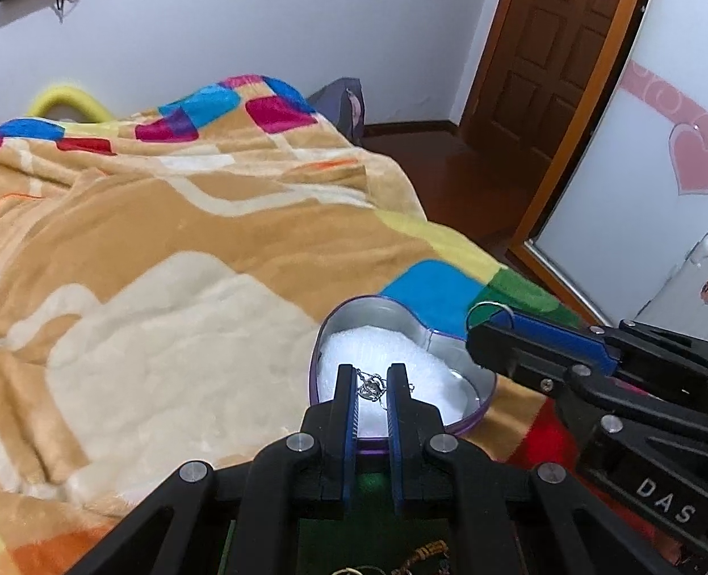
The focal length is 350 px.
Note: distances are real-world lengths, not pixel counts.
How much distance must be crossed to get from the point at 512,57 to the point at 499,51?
3.52 inches

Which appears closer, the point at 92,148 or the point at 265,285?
the point at 265,285

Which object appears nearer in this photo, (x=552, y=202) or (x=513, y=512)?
(x=513, y=512)

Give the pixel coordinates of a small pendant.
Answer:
[369, 387]

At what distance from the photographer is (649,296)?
80.9 cm

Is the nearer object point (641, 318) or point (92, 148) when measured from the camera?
point (92, 148)

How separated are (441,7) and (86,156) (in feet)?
5.710

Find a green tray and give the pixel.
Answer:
[328,557]

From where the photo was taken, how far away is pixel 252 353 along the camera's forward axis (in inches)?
8.11

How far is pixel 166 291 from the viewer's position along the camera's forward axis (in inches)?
8.71

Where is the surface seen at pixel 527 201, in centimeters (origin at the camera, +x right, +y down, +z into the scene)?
(88.4, -44.2, 159.2)

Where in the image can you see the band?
[489, 311]

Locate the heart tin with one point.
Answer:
[432, 339]

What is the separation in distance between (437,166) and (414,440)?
177.3 cm

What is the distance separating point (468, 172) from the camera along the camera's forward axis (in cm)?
169.2

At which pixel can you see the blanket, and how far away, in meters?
[145, 261], 0.225 meters

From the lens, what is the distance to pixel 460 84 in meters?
1.791

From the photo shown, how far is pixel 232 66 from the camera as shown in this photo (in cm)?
108.6

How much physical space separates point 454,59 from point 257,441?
6.879 ft

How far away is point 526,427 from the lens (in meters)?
0.177

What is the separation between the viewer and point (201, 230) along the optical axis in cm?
25.5

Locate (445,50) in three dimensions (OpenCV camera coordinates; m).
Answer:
(0.485, -1.302, 1.548)
